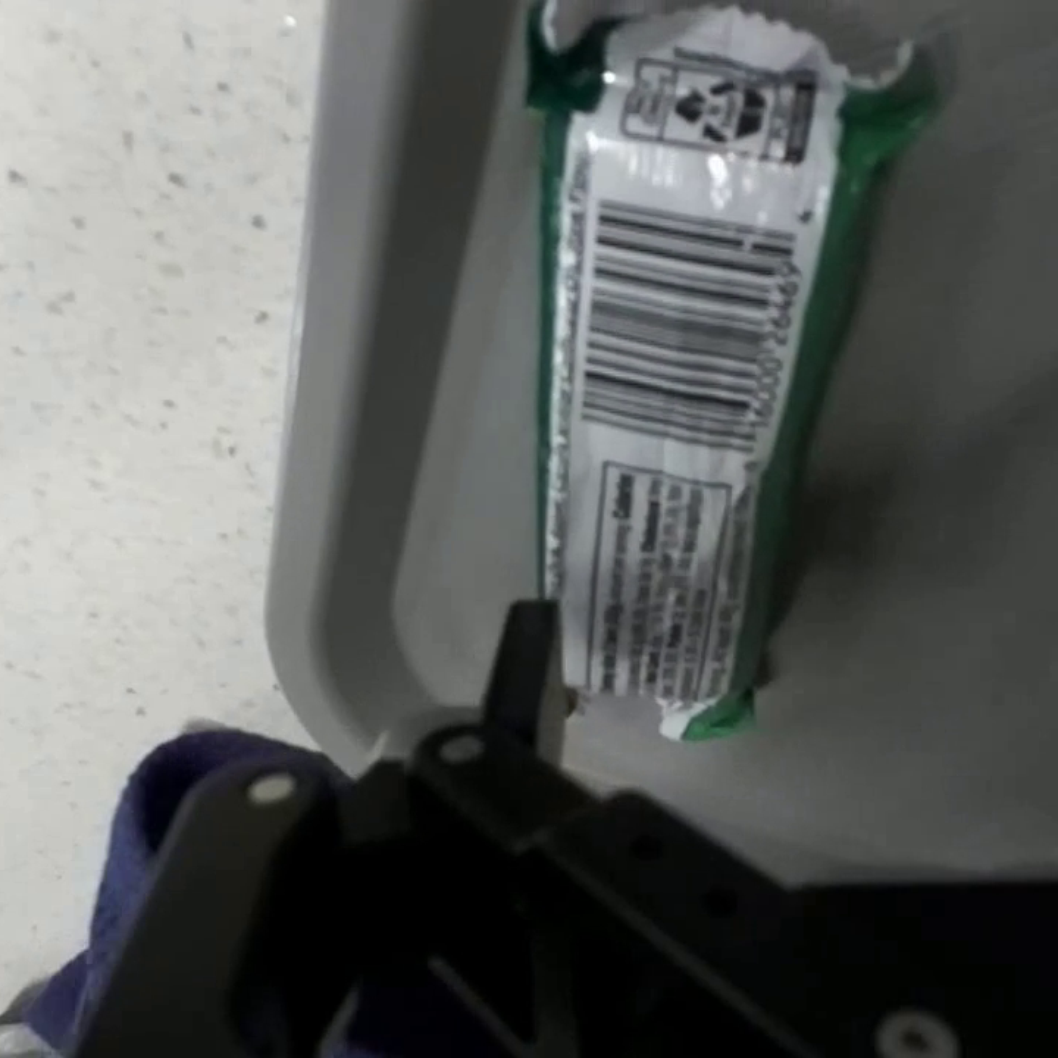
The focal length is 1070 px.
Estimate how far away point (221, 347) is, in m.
0.187
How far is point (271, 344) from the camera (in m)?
0.185
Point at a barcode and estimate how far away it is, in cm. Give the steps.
Position in the image: (688, 284)
Edge pixels: (586, 311), (782, 343)
Size in pixels = √((782 − 586)² + (343 − 311)²) = 199 px
True size ≈ 2.6 cm
Depth = focal length × true size / size in pixels = 1070 × 2.6 / 199 = 14.0 cm
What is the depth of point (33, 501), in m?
0.218
